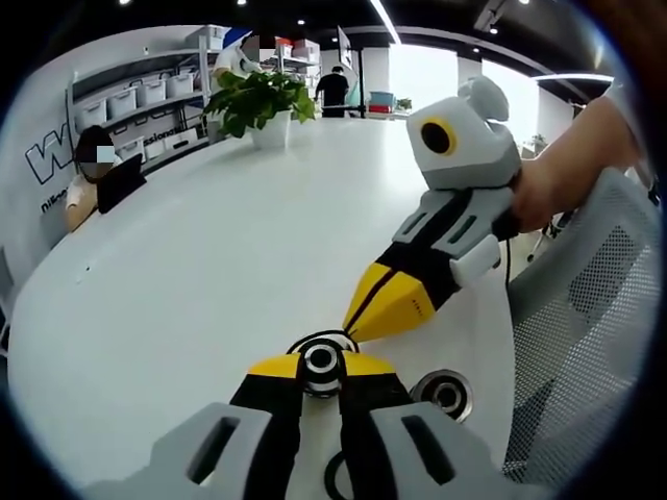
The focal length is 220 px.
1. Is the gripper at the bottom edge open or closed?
It is closed around a small round metal part.
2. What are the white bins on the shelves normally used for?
They are used for storing and organizing items.
3. Tell me the distance from the camera to the bare metal wheel at x=446, y=391. I need it in mm.
99 mm.
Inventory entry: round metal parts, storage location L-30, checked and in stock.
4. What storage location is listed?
Location L-30
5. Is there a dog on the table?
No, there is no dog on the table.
